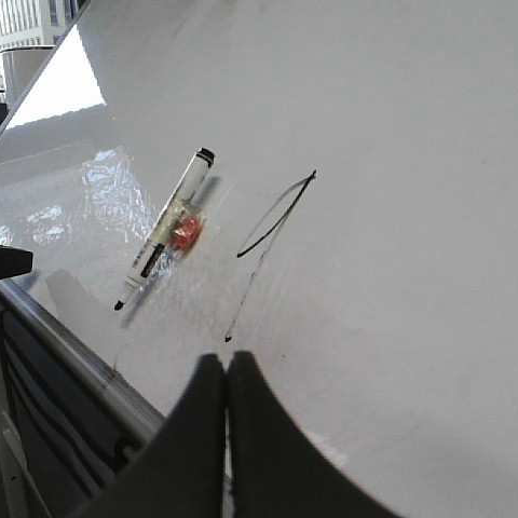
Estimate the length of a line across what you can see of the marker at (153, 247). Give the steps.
True span ≈ 14.7 cm
Edges: (118, 310), (208, 150)
Span in pixels = sqrt((208 - 118)^2 + (310 - 150)^2) = 184 px
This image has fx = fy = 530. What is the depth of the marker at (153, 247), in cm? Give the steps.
Depth = focal length * true span / span in pixels = 530 * 14.7 / 184 = 42.3 cm
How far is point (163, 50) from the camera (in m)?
0.602
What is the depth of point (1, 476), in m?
1.075
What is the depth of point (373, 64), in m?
0.356
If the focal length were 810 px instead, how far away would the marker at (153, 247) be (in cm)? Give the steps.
Depth = focal length * true span / span in pixels = 810 * 14.7 / 184 = 64.7 cm
